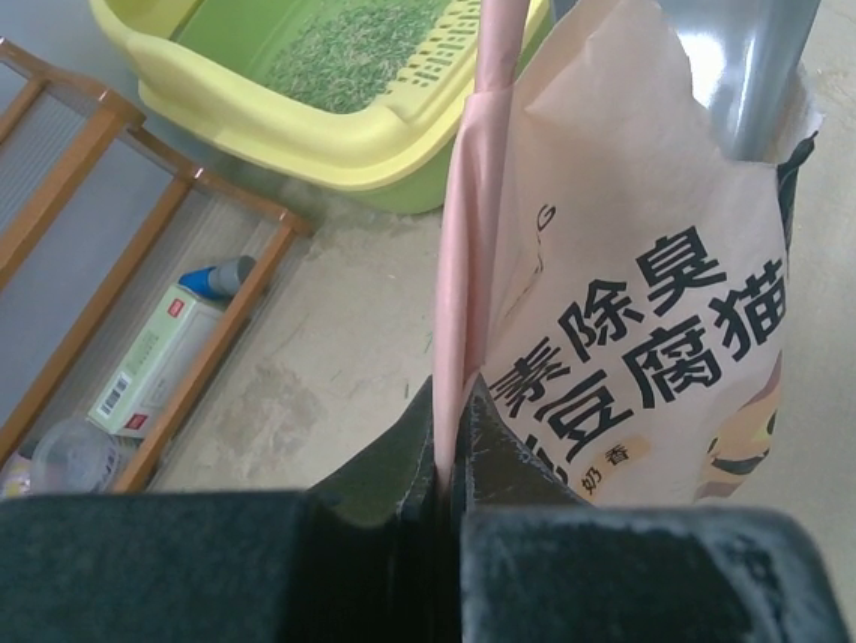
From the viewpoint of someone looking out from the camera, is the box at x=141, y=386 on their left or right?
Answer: Left
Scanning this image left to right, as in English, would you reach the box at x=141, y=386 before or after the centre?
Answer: Before
